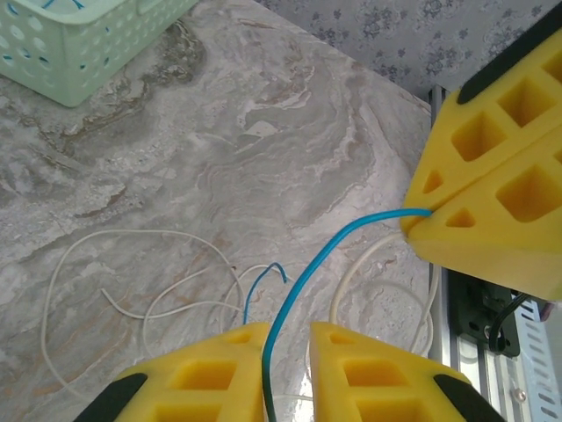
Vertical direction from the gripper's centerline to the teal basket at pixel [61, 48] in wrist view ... up
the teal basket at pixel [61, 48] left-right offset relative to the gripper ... left: 15 centimetres
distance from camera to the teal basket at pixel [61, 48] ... 22 centimetres
